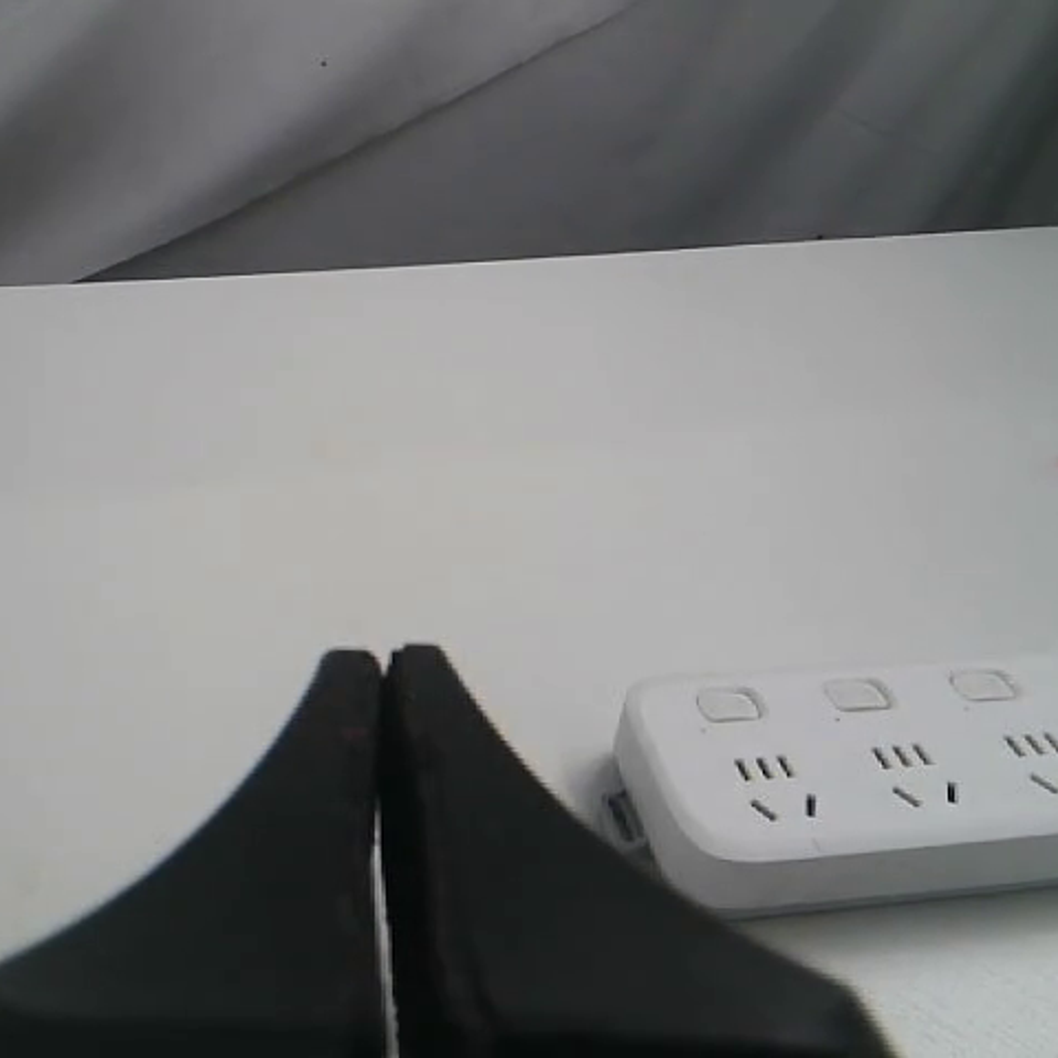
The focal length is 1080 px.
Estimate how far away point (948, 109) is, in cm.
98.3
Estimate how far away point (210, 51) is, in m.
0.806
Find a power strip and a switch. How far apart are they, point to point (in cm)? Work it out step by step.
Power strip: pixel (781, 792), depth ≈ 29.2 cm
Switch: pixel (721, 704), depth ≈ 31.9 cm
Difference across the image ≈ 1.9 cm
Depth difference = 31.9 - 29.2 = 2.7 cm
Straight-line distance = √(difference across the image² + depth difference²) = √(1.9² + 2.7²) = 3.3 cm
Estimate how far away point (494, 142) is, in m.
0.906
